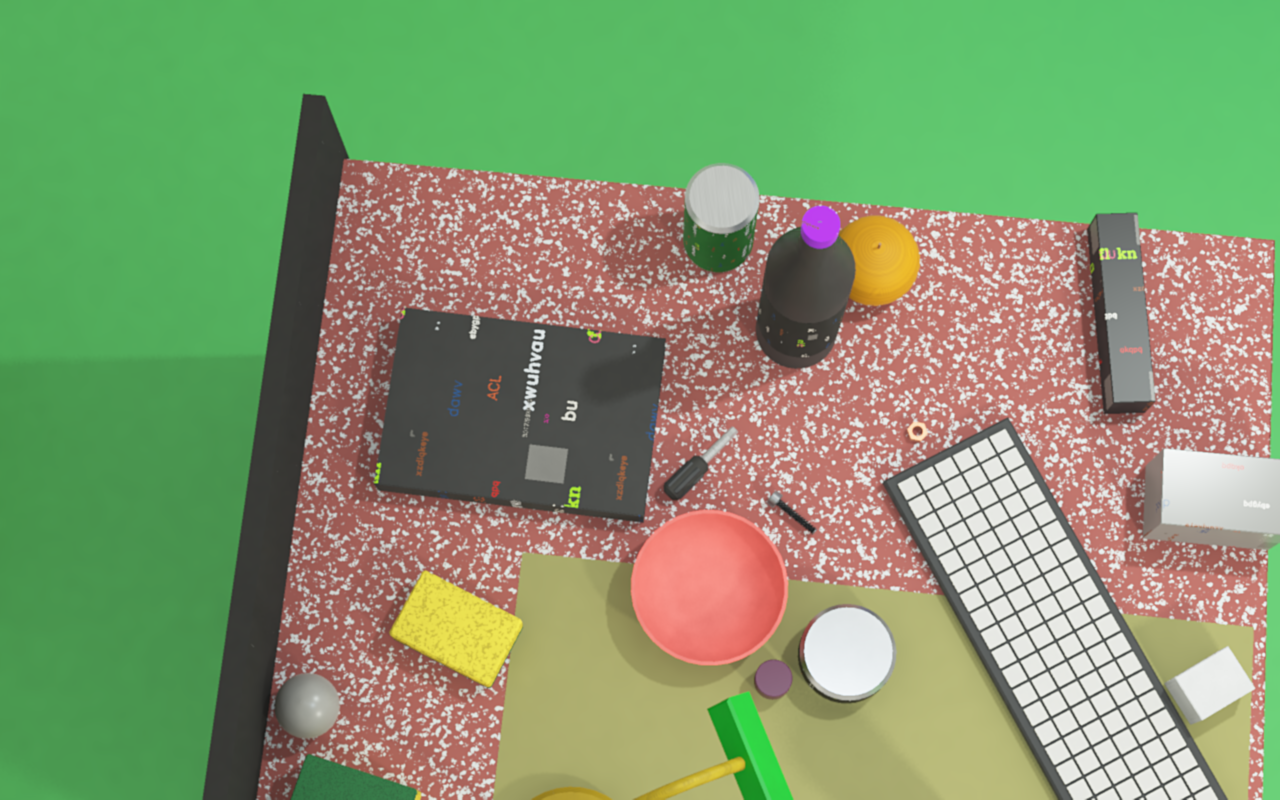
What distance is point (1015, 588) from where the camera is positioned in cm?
190.8

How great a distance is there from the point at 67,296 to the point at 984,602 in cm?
138.7

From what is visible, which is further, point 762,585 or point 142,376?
point 142,376

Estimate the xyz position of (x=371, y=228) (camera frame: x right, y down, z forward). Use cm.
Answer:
(-25.3, -16.1, 201.0)

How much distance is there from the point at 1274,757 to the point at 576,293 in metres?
1.164

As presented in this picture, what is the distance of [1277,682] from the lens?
8.619 ft

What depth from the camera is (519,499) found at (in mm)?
1915

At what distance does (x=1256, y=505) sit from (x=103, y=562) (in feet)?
4.785

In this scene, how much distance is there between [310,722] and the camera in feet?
6.059

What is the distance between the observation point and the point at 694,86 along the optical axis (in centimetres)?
282.5

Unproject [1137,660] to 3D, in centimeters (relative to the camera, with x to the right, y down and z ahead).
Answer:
(44.0, 23.0, 188.9)

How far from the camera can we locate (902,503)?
75.90 inches

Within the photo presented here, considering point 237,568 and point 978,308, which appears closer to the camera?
point 237,568

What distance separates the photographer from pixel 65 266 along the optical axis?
2.768m

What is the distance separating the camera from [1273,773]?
260.0 centimetres

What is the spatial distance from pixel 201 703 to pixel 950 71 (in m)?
1.264

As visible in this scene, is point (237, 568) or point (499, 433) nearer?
point (237, 568)
